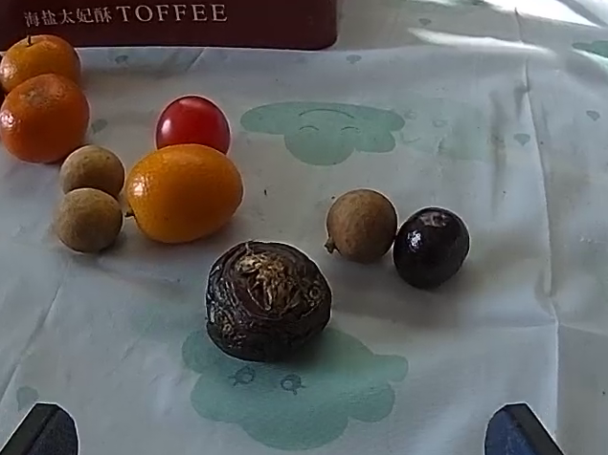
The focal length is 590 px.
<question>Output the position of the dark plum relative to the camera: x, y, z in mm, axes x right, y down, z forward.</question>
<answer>(48, -1, 188)</answer>
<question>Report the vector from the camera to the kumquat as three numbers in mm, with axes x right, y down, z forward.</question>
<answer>(-33, -20, 196)</answer>
